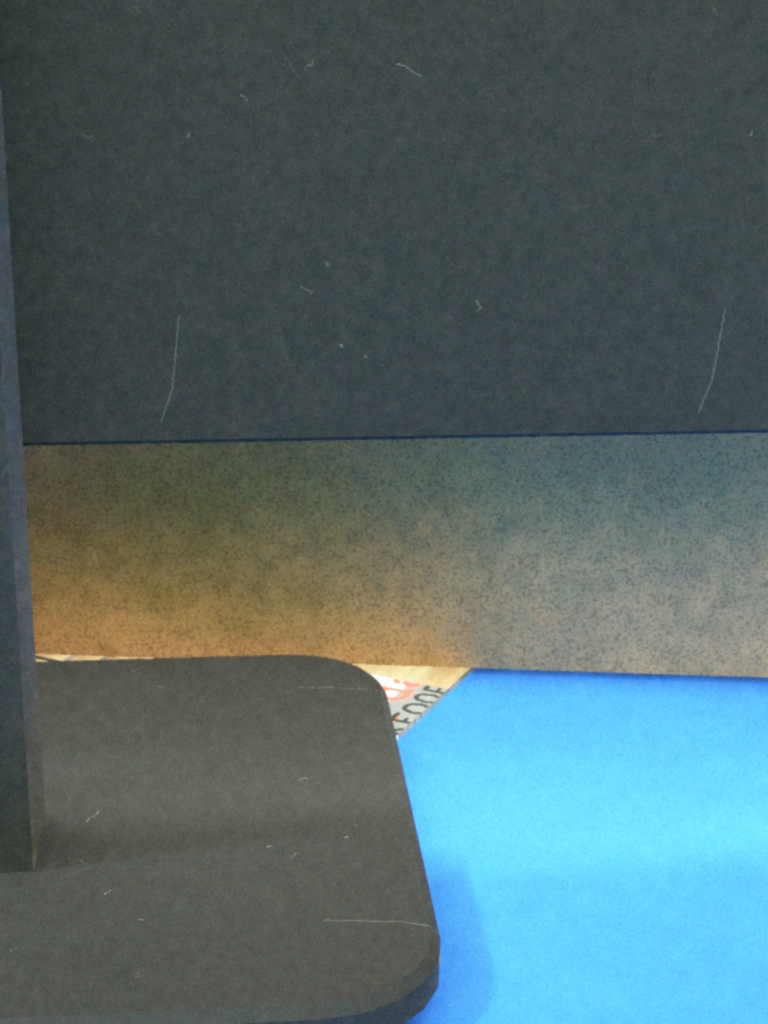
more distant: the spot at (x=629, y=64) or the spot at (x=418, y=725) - The spot at (x=418, y=725)
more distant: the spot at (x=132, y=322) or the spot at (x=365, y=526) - The spot at (x=365, y=526)
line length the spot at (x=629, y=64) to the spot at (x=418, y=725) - 189 millimetres
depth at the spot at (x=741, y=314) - 367 millimetres
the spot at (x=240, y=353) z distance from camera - 360 millimetres
